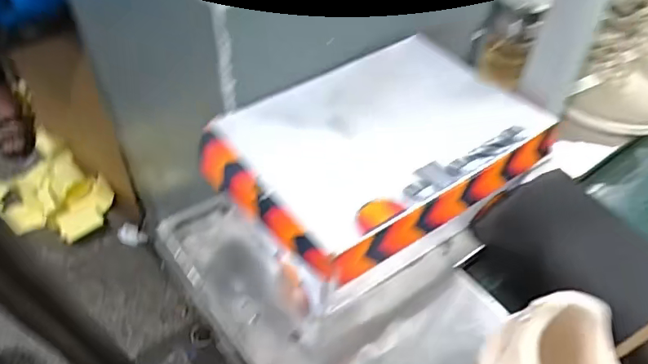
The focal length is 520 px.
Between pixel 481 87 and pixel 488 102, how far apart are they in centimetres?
2.6

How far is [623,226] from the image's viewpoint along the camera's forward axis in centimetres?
57.9

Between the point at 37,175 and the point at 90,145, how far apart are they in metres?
0.205

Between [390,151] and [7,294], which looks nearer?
[7,294]

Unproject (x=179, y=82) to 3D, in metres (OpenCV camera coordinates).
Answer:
(-0.323, -0.223, 1.170)

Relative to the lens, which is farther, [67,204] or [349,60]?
[67,204]

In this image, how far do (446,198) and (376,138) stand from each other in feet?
0.327

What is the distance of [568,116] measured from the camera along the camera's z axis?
0.709 meters

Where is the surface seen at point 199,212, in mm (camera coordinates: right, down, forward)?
(-151, 37, 634)

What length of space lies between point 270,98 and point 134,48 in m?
0.614

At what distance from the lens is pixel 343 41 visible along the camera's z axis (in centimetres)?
63.4

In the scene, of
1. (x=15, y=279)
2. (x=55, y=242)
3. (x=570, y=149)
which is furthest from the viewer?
(x=55, y=242)

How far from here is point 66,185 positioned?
1.524 m

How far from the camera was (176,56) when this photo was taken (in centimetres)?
115.4

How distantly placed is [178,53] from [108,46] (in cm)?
16.8

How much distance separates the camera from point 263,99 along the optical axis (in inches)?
22.83

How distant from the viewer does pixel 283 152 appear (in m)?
0.519

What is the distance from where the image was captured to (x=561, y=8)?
51.1cm

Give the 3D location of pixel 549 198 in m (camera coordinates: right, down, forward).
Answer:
(0.264, 0.020, 0.611)

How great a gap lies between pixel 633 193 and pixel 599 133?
9.1cm

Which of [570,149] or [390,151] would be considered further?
[570,149]

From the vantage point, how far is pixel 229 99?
1.808ft

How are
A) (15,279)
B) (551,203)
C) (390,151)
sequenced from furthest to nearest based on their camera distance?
1. (551,203)
2. (390,151)
3. (15,279)
